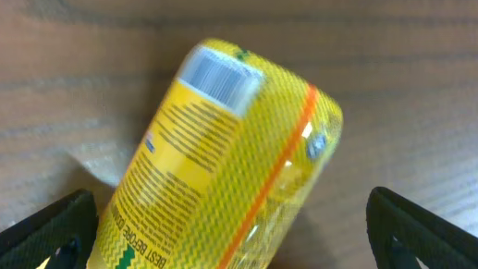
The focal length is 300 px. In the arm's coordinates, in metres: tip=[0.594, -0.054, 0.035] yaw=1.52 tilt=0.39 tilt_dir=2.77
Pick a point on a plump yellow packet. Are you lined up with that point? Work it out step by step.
Plump yellow packet: pixel (230, 149)
Going straight down, the gripper lands at: (226, 211)
Error right in the picture ≈ -0.001 m
Error up in the picture ≈ 0.023 m
Picture right, in the arm's axes = (cos(yaw), sin(yaw)) = (cos(1.52), sin(1.52)) = (0.051, 0.999)
Picture up, in the arm's axes = (-sin(yaw), cos(yaw)) = (-0.999, 0.051)
Move = error right · picture right + error up · picture up = -0.001 · (0.051, 0.999) + 0.023 · (-0.999, 0.051) = (-0.023, 0.000) m
New position = tip + move = (0.594, -0.054) + (-0.023, 0.000) = (0.571, -0.054) m
Length of the move = √((-0.023)² + 0.000²) = 0.023 m
Lined up (within 0.02 m)? 0.023 ≥ 0.02, so no
